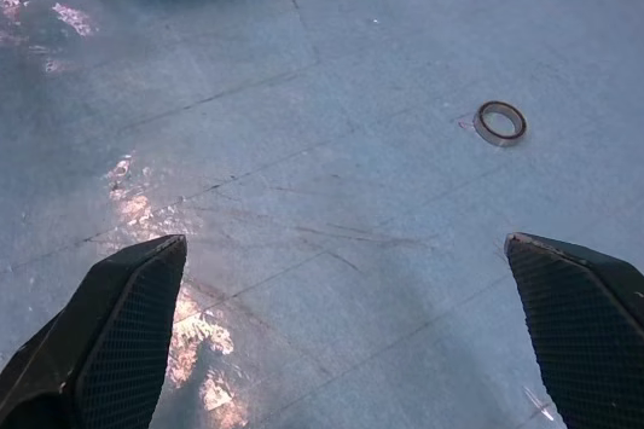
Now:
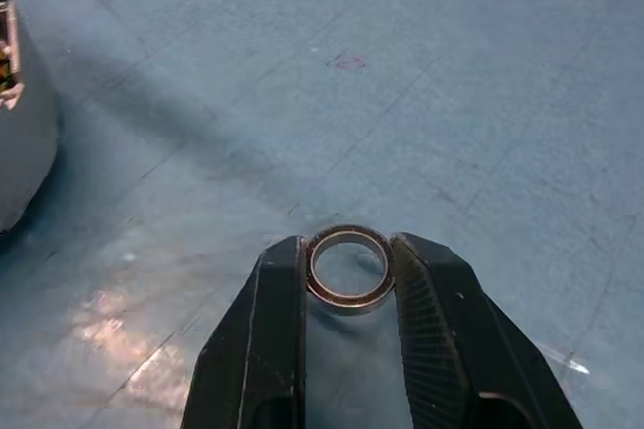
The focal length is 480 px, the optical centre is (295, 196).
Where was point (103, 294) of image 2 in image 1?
[240, 227]
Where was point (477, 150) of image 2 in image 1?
[541, 232]
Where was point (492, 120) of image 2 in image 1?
[563, 213]
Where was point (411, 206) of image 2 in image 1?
[473, 253]
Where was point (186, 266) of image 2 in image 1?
[301, 231]
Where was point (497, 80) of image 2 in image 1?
[581, 183]
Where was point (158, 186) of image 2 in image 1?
[298, 167]
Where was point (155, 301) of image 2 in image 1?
[273, 246]
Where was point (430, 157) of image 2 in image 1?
[502, 223]
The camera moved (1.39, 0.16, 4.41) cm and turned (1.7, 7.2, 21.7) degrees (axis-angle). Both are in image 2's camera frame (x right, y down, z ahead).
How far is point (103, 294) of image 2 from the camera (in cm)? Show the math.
In image 1: (240, 227)
Lens distortion: small
Without the rotation = (240, 227) rotated by (-1.7, -7.2, -21.7) degrees = (197, 272)
Disparity in x = 197 − 103 = 94 px
Pixels from centre = 197 − 295 = -98 px
Depth = (focal length × move right − pixels from centre × move ahead) / disparity = (480 × 1.39 − (-98) × 4.41) / 94 = (667.2 − (-432.18)) / 94 = 1099.38 / 94 = 11.7 cm
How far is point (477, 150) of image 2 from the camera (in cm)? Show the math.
In image 1: (541, 232)
Lens distortion: small
Without the rotation = (541, 232) rotated by (-1.7, -7.2, -21.7) degrees = (469, 166)
Disparity in y = 166 − 150 = 16 px
Pixels from centre = 166 − 196 = -30 px
Depth = (focal length × move down − pixels from centre × move ahead) / disparity = (480 × 0.16 − (-30) × 4.41) / 16 = (76.8 − (-132.3)) / 16 = 209.1 / 16 = 13.1 cm
